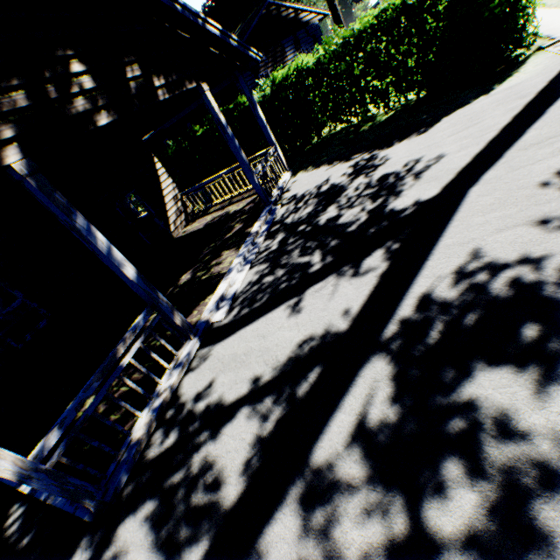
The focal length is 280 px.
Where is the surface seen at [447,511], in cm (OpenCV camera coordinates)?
(124, 172, 208)

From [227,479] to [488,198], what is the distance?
5.33 meters

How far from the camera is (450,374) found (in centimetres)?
276

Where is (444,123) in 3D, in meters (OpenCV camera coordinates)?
(4.25, -4.05, 7.26)

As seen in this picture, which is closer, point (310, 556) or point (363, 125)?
point (310, 556)

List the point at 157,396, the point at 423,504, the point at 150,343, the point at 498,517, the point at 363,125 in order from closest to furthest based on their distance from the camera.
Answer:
the point at 498,517 < the point at 423,504 < the point at 157,396 < the point at 150,343 < the point at 363,125

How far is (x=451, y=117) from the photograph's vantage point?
24.0 feet

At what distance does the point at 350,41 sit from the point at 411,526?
11618mm

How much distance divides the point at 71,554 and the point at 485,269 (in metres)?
6.02

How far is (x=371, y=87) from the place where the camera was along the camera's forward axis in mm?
9492

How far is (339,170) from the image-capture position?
27.8 feet

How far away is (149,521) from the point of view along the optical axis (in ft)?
10.3

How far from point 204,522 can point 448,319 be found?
338 centimetres

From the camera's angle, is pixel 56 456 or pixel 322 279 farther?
pixel 322 279

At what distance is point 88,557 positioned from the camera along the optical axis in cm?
317

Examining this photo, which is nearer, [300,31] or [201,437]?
[201,437]

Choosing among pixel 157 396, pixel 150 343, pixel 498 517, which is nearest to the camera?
pixel 498 517

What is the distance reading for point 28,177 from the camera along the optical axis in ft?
11.3

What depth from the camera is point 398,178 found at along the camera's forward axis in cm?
625

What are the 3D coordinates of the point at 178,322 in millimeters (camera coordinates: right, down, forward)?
(-1771, 744, 4906)

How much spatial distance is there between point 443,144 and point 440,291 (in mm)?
4676

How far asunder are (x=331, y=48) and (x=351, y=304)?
9.46 m

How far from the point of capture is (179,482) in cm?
331
